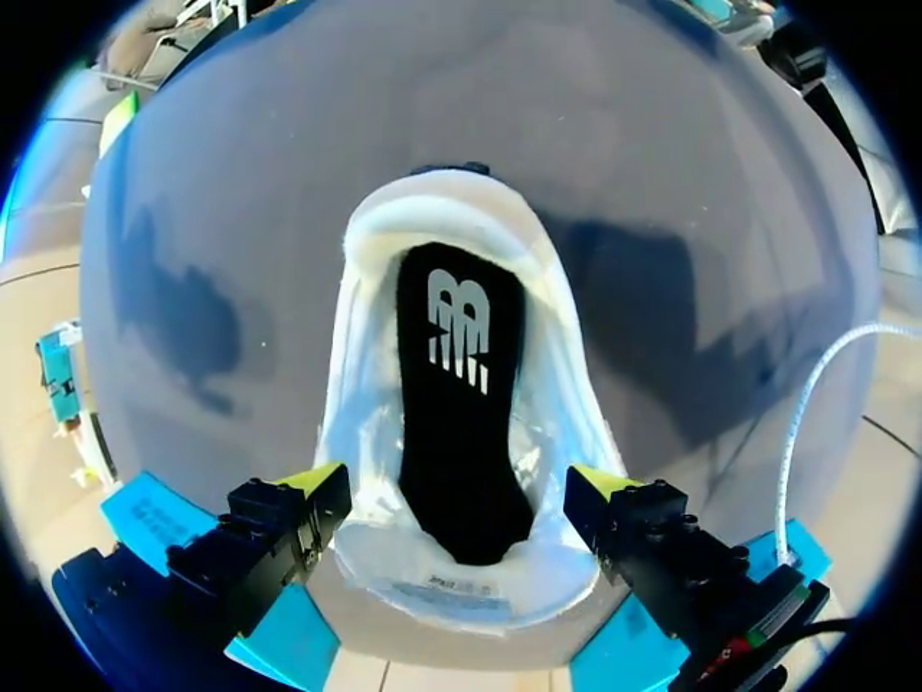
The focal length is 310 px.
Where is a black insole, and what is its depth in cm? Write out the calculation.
Pixel: (458, 418)
Edges: (404, 406), (512, 402)
Apparent size = sqrt((512 - 404)^2 + (406 - 402)^2) = 108 px
True size ≈ 5.5 cm
Depth = focal length * true size / apparent size = 310 * 5.5 / 108 = 15.8 cm
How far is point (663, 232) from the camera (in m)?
0.156
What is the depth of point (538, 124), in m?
0.149
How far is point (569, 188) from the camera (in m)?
0.157
